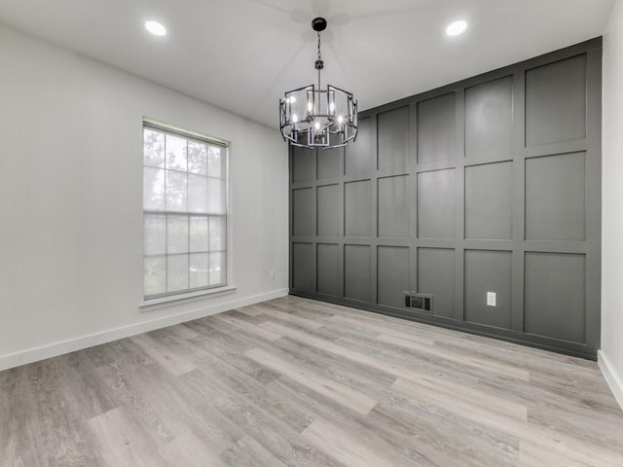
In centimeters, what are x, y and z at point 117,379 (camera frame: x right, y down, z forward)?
(-145, 110, 211)

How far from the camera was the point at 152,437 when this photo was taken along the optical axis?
1528mm

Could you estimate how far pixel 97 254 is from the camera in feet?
9.01

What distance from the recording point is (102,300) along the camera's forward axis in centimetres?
278

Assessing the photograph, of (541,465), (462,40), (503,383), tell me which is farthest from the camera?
(462,40)

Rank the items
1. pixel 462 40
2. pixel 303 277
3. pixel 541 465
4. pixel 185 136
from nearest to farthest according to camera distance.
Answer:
pixel 541 465
pixel 462 40
pixel 185 136
pixel 303 277

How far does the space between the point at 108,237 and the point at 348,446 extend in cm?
281

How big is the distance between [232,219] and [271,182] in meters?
0.96

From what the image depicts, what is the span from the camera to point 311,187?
454cm

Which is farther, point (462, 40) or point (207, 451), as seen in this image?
point (462, 40)

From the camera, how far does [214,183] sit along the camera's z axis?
3865mm

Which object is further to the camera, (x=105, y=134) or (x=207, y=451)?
(x=105, y=134)

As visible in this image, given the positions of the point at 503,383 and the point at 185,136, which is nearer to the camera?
the point at 503,383

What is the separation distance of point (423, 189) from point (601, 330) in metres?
2.01

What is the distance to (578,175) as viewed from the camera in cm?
249

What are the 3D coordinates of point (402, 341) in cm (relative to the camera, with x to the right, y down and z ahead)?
(92, 109, 284)

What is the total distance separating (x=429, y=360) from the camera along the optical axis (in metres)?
2.43

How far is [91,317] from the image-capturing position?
8.90ft

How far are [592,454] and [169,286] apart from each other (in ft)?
12.2

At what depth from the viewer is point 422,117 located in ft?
11.2

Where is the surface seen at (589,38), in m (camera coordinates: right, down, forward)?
(2.37, -1.67, 2.41)

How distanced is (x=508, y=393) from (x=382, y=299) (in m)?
1.89

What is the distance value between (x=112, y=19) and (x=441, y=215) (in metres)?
3.57
